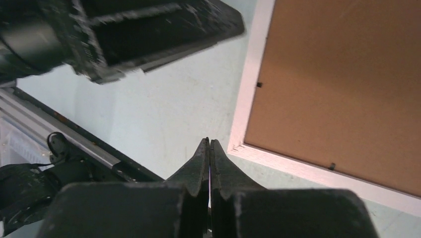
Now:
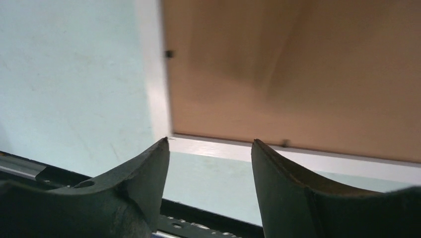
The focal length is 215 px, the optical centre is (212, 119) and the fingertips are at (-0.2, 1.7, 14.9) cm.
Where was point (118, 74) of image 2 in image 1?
[213, 95]
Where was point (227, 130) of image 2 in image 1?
[287, 147]
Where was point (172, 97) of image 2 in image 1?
[251, 115]
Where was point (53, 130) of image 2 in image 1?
[146, 128]
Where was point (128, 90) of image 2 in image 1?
[215, 107]
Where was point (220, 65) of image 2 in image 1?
[293, 97]
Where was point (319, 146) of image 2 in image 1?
[362, 174]
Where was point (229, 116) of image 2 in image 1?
[291, 136]
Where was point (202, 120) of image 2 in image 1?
[269, 136]
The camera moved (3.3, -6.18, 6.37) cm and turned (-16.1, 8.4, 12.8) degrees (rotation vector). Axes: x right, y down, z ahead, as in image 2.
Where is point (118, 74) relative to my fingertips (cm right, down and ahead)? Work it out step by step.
Same point in image 1: (213, 95)
Lens distortion: small
With the camera's turn undone = (213, 95) rotated by (16.1, -8.4, -12.8) degrees = (167, 34)
Shift in x = 167 - 118 = 49 px
Pixels from centre = 167 - 212 = -45 px
Depth = (focal length * move right - pixels from centre * move ahead) / shift = (215 * 3.3 - (-45) * 6.37) / 49 = (709.5 - (-286.65)) / 49 = 996.15 / 49 = 20.3 cm
Right of the camera = (x - centre x) * depth / focal length = (118 - 212) * 20.3 / 215 = -8.9 cm
Down from the camera = (y - centre y) * depth / focal length = (74 - 119) * 20.3 / 215 = -4.2 cm
Offset = (right, down, depth) - fingertips = (-8.9, -4.2, 20.3) - (-0.2, 1.7, 14.9) = (-8.7, -5.9, 5.4) cm
Is that point where the fingertips would close? no
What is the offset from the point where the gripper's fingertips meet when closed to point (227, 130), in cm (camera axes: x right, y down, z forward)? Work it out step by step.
Same point in image 1: (287, 147)
Lens distortion: small
With the camera's turn undone = (287, 147) rotated by (16.1, -8.4, -12.8) degrees = (251, 73)
Shift in y = 73 - 130 = -57 px
Pixels from centre = 73 - 119 = -46 px
Depth = (focal length * move down - pixels from centre * move ahead) / shift = (215 * (-6.18) - (-46) * 6.37) / (-57) = (-1328.7 - (-293.02)) / (-57) = -1035.68 / (-57) = 18.2 cm
Right of the camera = (x - centre x) * depth / focal length = (227 - 212) * 18.2 / 215 = 1.3 cm
Down from the camera = (y - centre y) * depth / focal length = (130 - 119) * 18.2 / 215 = 0.9 cm
Offset = (right, down, depth) - fingertips = (1.3, 0.9, 18.2) - (-0.2, 1.7, 14.9) = (1.5, -0.8, 3.3) cm
Is that point where the fingertips would close? no
